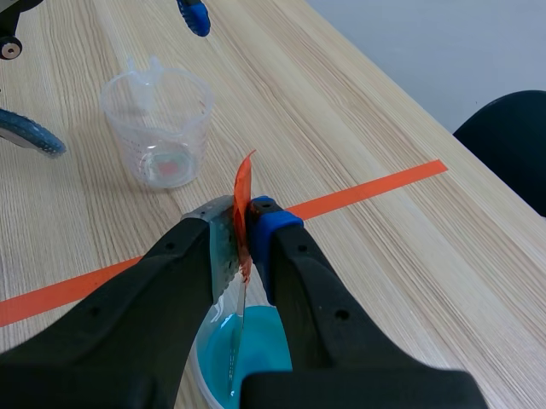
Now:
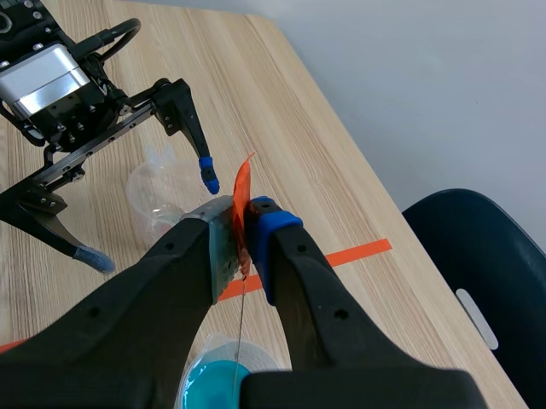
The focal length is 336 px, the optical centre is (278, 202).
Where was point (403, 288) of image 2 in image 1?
[472, 211]
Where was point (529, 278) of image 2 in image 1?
out of view
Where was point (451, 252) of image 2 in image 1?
[520, 172]
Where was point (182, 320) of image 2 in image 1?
on the gripper
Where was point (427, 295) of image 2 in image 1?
[505, 217]
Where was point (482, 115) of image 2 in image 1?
[519, 33]
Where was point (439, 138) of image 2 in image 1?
[470, 72]
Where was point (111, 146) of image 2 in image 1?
[92, 90]
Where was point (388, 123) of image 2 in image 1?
[409, 66]
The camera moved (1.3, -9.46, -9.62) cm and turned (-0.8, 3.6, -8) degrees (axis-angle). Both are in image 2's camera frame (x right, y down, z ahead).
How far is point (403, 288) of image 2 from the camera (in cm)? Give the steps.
Same point in image 1: (472, 211)
Lens distortion: small
Without the rotation = (472, 211) rotated by (0.8, -3.6, 8) degrees = (442, 231)
Shift in y = 231 - 288 = -57 px
Pixels from centre = 231 - 202 = 29 px
Depth = (focal length × move down - pixels from centre × move ahead) / shift = (336 × (-9.46) - 29 × (-9.62)) / (-57) = (-3178.56 - (-278.98)) / (-57) = -2899.58 / (-57) = 50.9 cm
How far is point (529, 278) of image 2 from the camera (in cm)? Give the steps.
Same point in image 1: out of view, so can't triangulate
Estimated depth ≈ 52.5 cm
